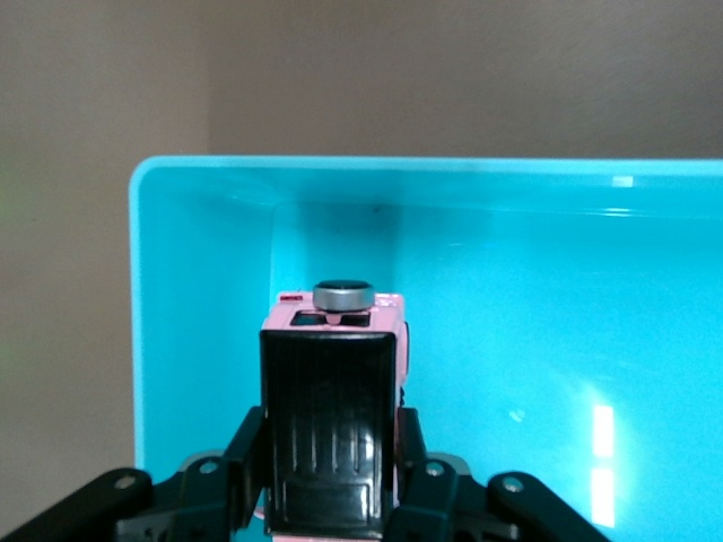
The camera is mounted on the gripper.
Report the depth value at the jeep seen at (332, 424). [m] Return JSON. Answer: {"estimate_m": 0.131}
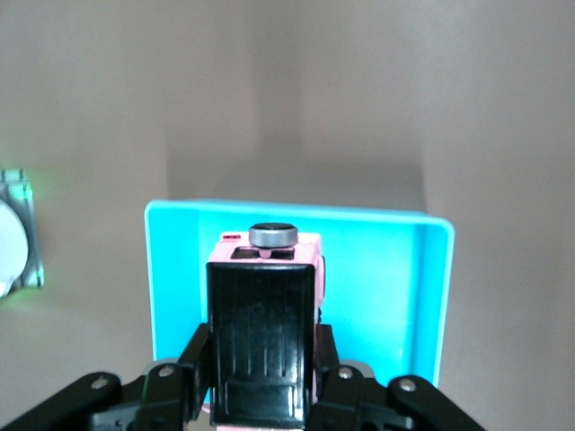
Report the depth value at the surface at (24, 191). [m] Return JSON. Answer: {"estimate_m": 0.540}
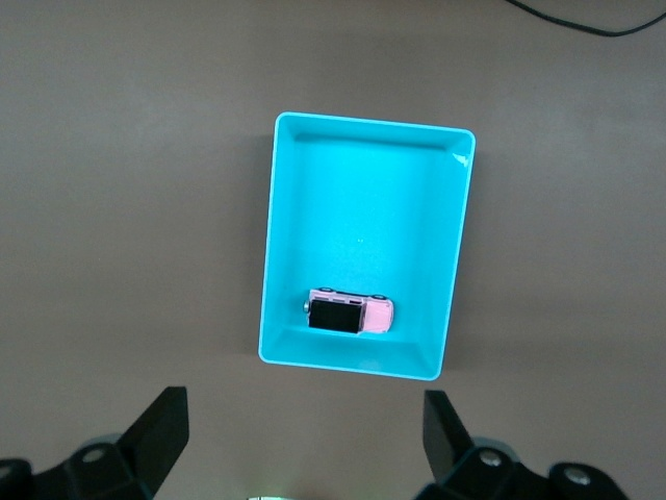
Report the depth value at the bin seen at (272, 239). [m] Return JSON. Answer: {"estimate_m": 0.508}
